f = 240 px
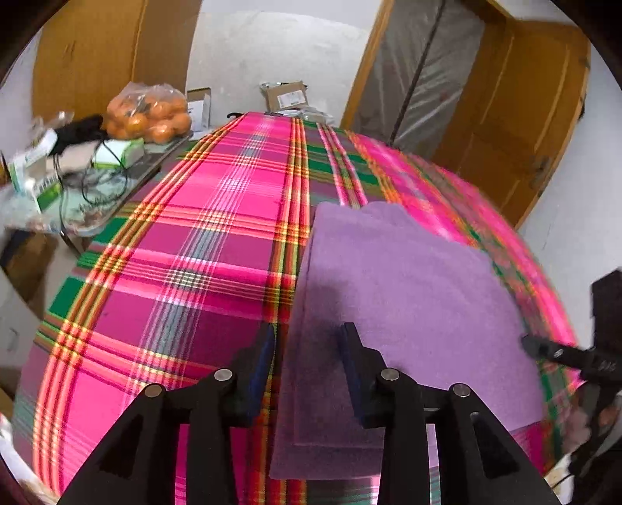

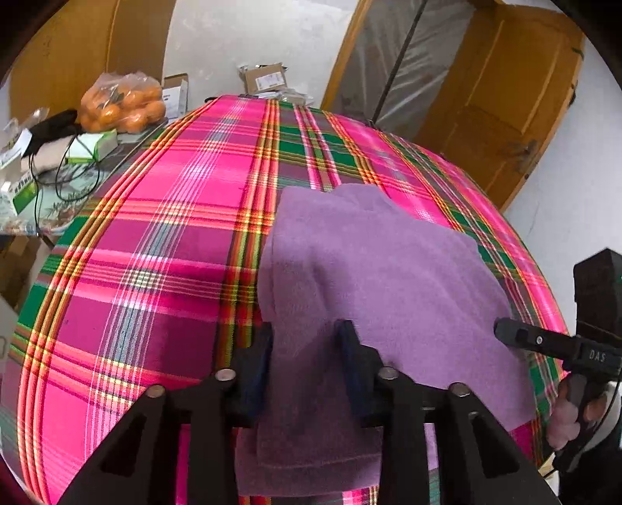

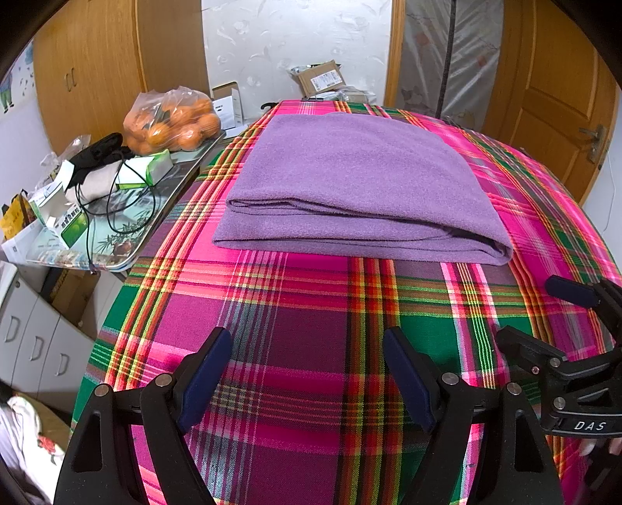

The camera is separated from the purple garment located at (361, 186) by 15 centimetres.
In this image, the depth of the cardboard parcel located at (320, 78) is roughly 85 centimetres.
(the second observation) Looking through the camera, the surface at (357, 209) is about 18 centimetres away.
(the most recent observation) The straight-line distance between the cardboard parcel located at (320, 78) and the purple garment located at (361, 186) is 107 centimetres.
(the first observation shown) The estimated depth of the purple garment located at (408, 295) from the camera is 15 centimetres.
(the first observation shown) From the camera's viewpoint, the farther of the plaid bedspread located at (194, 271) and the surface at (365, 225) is the surface at (365, 225).
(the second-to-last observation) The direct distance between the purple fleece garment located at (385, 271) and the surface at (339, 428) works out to 10 centimetres.
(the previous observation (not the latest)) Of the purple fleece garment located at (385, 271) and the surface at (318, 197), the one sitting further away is the surface at (318, 197).
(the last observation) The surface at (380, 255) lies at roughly 15 centimetres from the camera.
